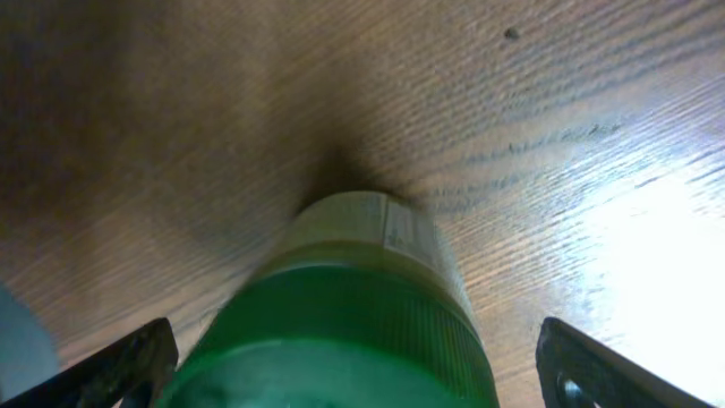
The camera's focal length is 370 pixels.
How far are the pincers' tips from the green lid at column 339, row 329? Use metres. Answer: 0.042 m
